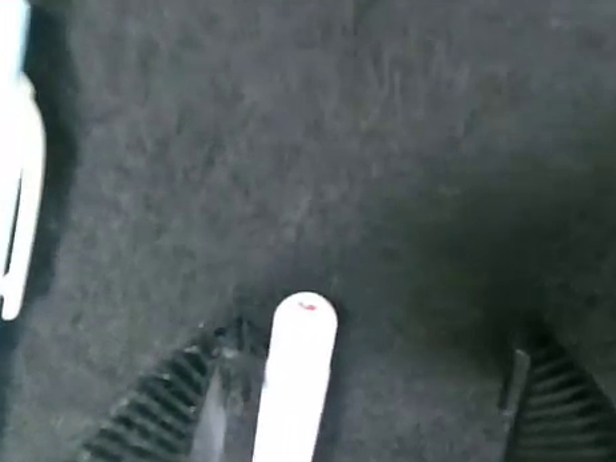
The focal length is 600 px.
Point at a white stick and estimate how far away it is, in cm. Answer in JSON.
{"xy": [292, 430], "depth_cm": 12.3}
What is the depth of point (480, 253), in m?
0.104
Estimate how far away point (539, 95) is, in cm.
9.0
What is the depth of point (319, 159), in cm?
9.8
